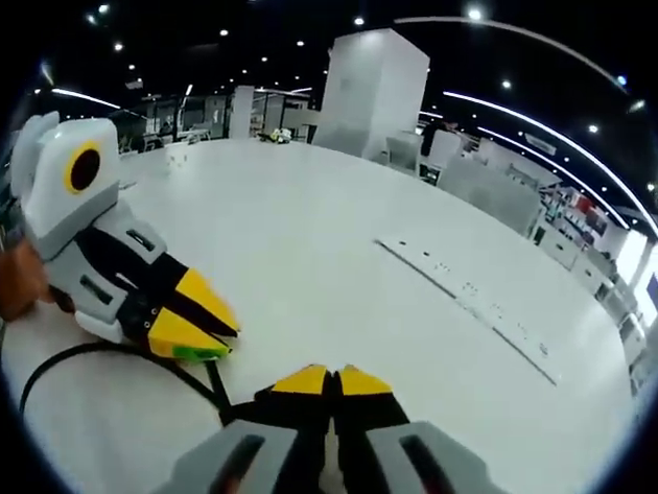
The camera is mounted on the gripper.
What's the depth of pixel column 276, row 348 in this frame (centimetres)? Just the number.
13.1
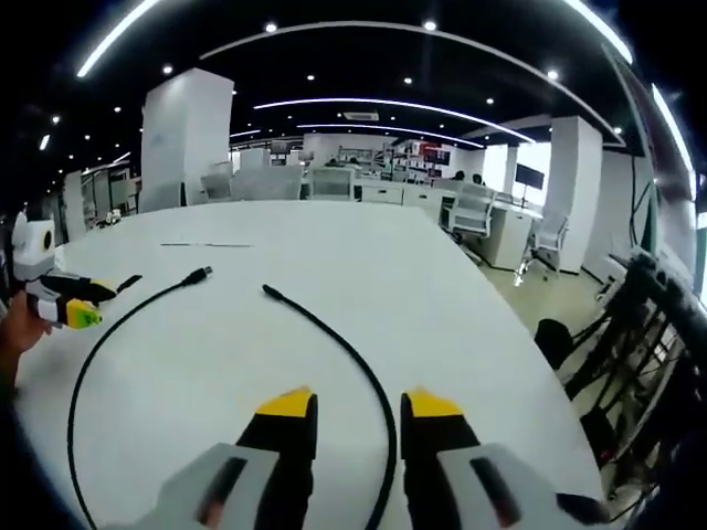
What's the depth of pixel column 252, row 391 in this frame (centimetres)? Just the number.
15.4
